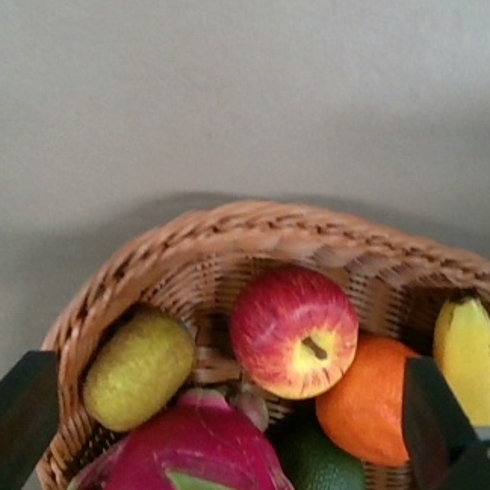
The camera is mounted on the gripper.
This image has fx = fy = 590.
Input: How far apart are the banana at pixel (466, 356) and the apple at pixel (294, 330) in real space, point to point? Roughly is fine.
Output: around 11cm
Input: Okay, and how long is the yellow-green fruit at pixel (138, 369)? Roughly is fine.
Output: around 7cm
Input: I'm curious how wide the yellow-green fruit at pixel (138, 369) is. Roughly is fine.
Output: around 5cm
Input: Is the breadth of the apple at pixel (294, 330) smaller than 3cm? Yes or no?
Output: no
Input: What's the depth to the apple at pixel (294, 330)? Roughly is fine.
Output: around 31cm
